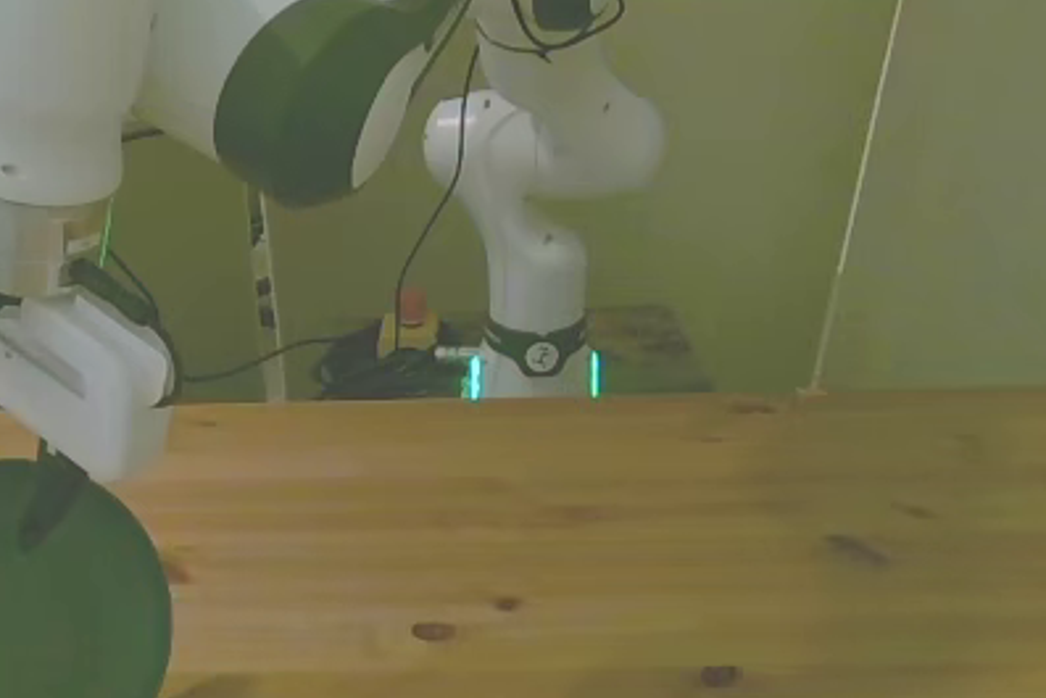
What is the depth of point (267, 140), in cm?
44.2
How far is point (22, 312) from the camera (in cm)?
47.3
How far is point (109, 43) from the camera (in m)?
0.397
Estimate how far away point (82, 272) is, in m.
0.461
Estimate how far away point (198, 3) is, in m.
0.437
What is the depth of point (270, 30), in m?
0.432
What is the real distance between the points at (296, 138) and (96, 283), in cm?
10.9
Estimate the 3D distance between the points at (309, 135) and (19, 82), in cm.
11.8
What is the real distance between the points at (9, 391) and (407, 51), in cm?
24.8
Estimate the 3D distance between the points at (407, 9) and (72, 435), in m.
0.252
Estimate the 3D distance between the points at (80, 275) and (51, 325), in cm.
2.6
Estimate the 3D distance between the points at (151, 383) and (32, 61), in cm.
14.2
